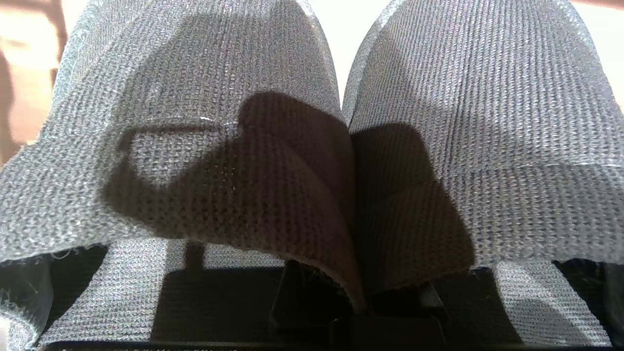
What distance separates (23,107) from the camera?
0.448m

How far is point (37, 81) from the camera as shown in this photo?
43.4 centimetres
